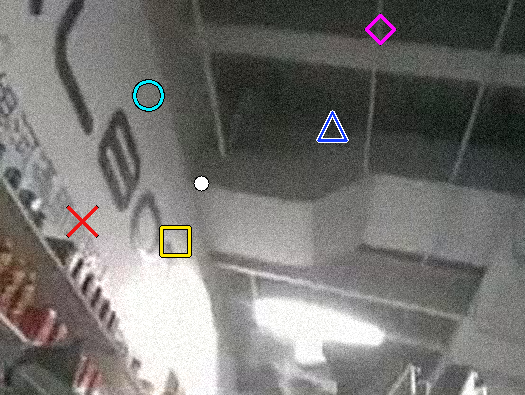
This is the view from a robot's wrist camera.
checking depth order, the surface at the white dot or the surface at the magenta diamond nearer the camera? surface at the magenta diamond
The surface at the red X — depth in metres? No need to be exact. 3.4
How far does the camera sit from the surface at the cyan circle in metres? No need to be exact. 3.9
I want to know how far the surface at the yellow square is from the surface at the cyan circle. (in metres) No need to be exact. 1.5
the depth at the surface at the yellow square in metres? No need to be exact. 5.1
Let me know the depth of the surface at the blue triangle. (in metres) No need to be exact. 5.2
